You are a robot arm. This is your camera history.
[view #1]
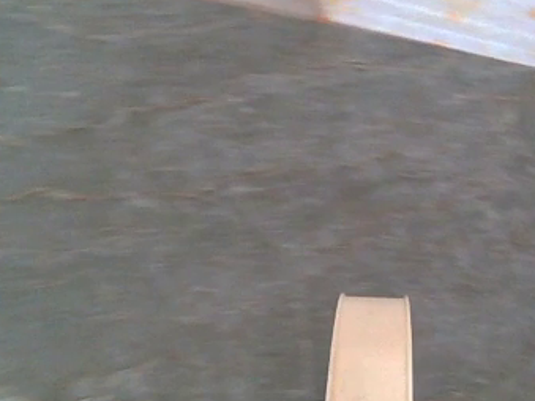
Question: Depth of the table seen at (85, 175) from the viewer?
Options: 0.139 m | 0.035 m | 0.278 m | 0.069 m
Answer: 0.278 m

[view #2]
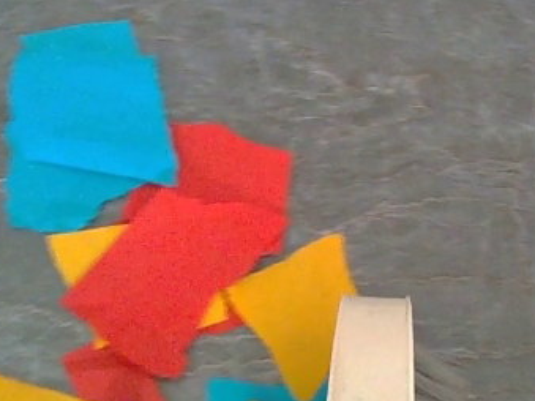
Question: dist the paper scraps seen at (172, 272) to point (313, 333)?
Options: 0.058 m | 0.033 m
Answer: 0.058 m

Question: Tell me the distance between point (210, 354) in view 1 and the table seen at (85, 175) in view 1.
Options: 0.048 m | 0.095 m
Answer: 0.095 m

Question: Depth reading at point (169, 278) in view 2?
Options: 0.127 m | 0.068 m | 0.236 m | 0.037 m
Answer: 0.236 m

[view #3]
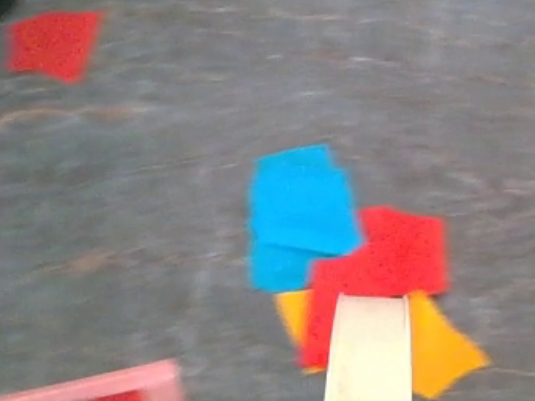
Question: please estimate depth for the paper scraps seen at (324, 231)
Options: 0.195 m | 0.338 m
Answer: 0.338 m

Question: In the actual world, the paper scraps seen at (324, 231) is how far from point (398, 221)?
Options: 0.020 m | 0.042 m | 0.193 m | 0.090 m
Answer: 0.042 m

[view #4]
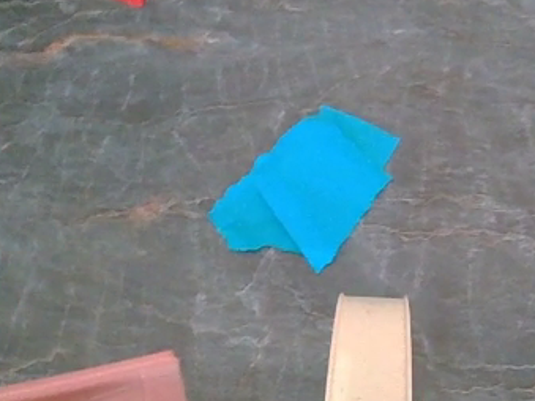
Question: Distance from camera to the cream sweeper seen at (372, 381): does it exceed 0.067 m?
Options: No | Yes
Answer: Yes

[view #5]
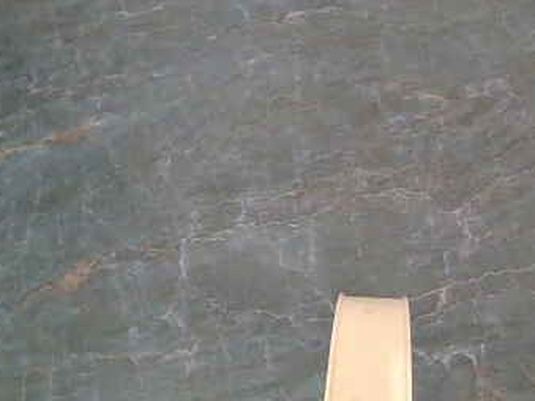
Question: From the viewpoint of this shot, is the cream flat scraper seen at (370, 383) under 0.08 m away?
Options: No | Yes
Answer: No

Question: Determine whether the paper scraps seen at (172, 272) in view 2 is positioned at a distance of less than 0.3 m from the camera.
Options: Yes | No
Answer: Yes

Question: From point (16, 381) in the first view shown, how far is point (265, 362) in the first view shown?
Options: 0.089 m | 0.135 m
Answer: 0.089 m

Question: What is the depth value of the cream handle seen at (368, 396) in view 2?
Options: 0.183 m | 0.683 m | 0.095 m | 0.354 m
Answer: 0.095 m

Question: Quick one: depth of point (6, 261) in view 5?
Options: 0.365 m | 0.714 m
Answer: 0.365 m

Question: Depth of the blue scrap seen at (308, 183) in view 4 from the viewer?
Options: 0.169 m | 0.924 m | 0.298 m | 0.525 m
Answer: 0.298 m

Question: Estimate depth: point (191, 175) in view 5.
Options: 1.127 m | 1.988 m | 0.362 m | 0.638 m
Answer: 0.362 m

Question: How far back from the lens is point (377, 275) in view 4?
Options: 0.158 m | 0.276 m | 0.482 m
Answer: 0.276 m

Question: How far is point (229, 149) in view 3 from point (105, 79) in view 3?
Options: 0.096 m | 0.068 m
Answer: 0.096 m

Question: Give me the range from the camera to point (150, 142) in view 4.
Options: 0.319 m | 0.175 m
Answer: 0.319 m

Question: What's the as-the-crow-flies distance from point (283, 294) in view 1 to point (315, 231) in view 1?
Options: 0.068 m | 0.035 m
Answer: 0.035 m

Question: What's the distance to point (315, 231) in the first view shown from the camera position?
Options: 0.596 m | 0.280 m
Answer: 0.280 m

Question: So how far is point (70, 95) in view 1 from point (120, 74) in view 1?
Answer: 0.026 m

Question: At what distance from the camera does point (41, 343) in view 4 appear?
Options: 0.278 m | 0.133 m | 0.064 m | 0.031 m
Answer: 0.278 m

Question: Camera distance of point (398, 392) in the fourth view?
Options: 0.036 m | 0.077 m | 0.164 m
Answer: 0.164 m

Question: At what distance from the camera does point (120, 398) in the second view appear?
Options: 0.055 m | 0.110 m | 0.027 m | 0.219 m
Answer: 0.219 m

